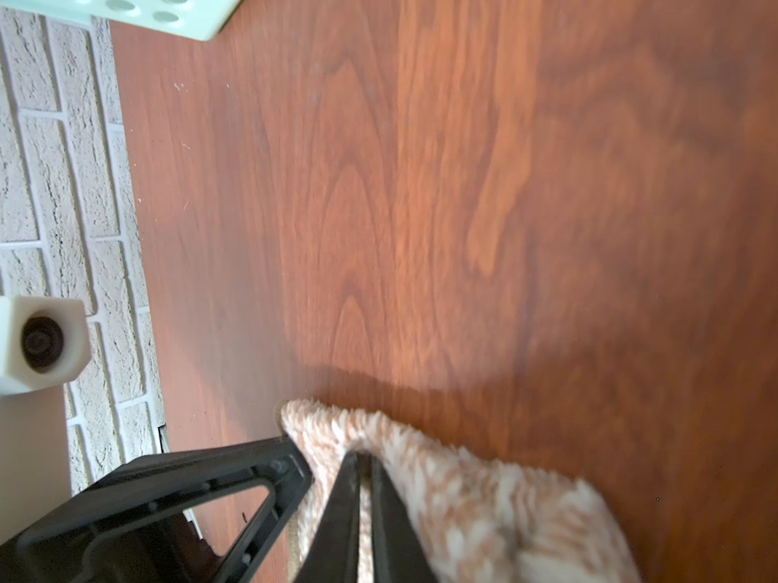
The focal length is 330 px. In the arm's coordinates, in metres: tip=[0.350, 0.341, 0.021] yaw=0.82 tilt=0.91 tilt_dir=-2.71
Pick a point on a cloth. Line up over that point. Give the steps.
Cloth: pixel (504, 520)
Going straight down, the gripper lands at: (395, 461)
Error right in the image ≈ 0.038 m
Error up in the image ≈ 0.012 m, ignoring height (the point only appears below the landing spot because of the viewpoint)
Image right, in the arm's axes = (cos(yaw), sin(yaw)) = (cos(0.82), sin(0.82)) = (0.682, 0.731)
Image up, in the arm's axes = (-sin(yaw), cos(yaw)) = (-0.731, 0.682)
Move = error right · image right + error up · image up = 0.038 · (0.682, 0.731) + 0.012 · (-0.731, 0.682) = (0.017, 0.036) m
New position = tip + move = (0.350, 0.341) + (0.017, 0.036) = (0.367, 0.377) m
Distance to move = √(0.017² + 0.036²) = 0.040 m
Lined up before the move (within 0.02 m)? 0.040 ≥ 0.02, so no
